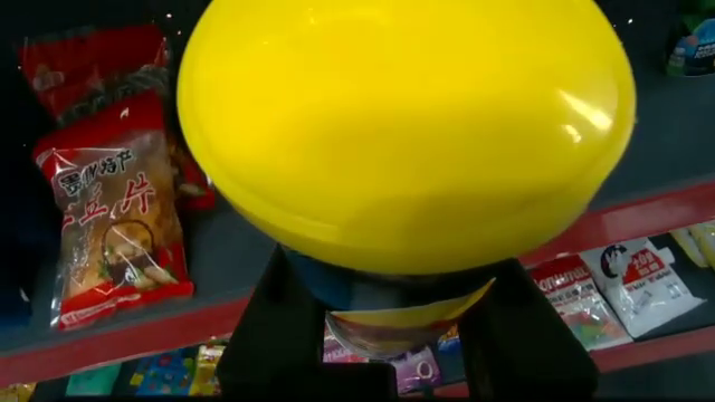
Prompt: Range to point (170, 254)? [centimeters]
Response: 40.5cm

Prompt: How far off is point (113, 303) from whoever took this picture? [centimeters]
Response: 39.7cm

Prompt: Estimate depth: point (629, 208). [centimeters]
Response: 30.9cm

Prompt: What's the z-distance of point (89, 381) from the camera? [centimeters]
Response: 77.8cm

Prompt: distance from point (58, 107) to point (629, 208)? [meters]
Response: 0.678m

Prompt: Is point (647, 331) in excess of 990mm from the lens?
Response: nope

